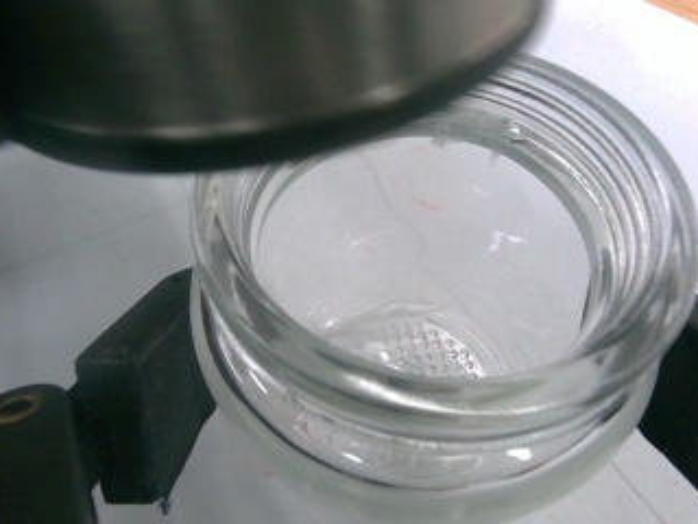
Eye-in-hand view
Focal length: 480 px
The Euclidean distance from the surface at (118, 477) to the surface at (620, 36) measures 41 centimetres.
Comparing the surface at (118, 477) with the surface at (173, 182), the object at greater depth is the surface at (173, 182).
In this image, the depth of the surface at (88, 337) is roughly 22 centimetres.
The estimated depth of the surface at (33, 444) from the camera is 6 centimetres.
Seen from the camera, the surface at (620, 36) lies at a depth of 34 centimetres.
